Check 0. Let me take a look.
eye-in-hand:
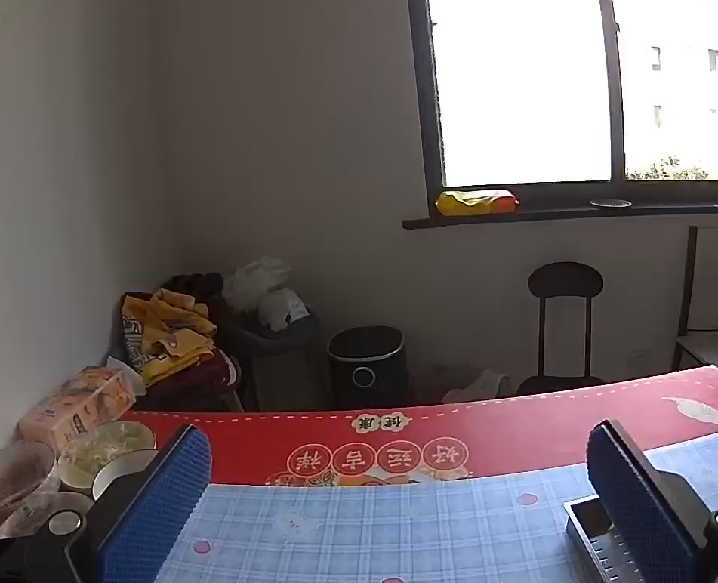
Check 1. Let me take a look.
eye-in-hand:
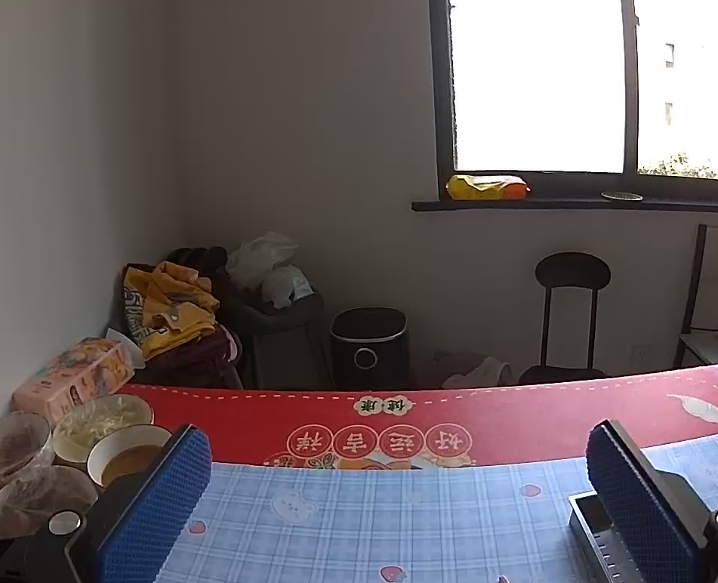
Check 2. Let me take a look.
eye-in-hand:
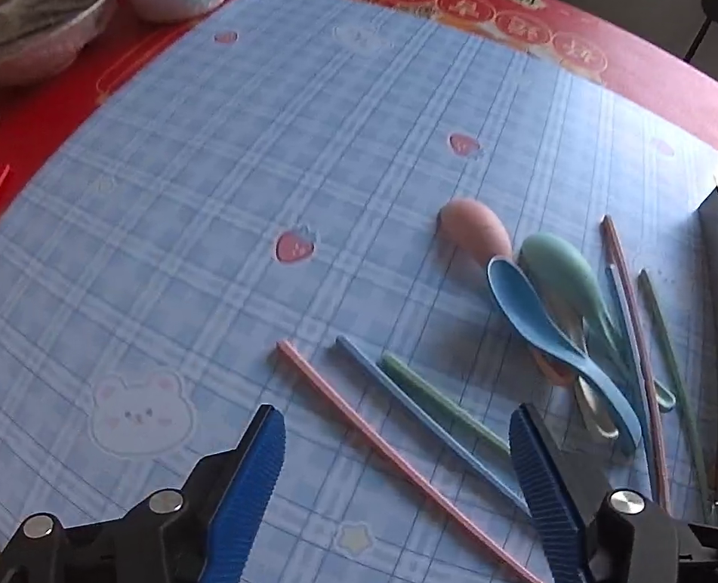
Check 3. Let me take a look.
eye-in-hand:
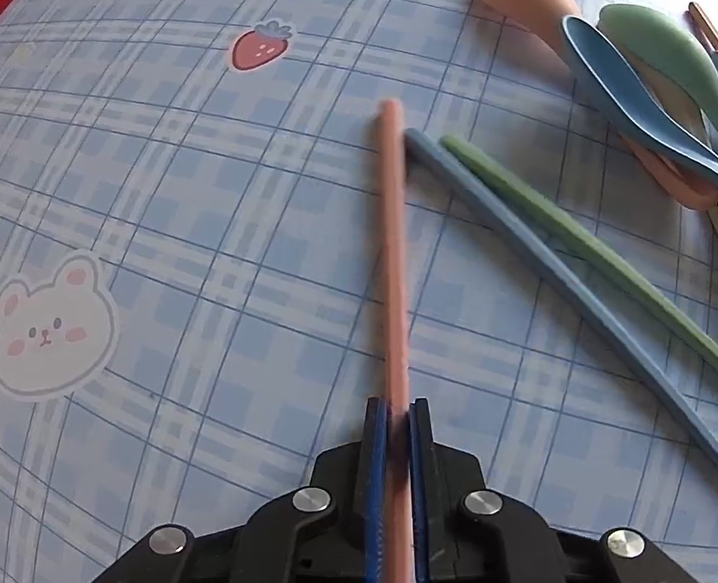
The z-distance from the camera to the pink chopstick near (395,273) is 139 millimeters.
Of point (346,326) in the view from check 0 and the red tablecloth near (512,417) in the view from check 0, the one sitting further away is point (346,326) in the view from check 0.
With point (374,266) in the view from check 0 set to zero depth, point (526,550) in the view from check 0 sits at -997 millimeters.
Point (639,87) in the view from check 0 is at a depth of 1342 millimeters.
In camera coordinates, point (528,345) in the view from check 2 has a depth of 247 millimeters.
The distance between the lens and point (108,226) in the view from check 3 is 153 millimeters.
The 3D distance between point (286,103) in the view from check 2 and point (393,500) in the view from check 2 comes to 304 millimeters.
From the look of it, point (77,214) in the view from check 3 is 156 millimeters from the camera.
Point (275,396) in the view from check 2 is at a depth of 246 millimeters.
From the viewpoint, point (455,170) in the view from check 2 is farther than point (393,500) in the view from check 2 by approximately 110 millimeters.
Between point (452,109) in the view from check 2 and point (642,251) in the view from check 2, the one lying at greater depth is point (452,109) in the view from check 2.
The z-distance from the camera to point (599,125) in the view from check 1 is 1375 millimeters.
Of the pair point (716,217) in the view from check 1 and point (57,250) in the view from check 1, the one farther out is point (716,217) in the view from check 1.
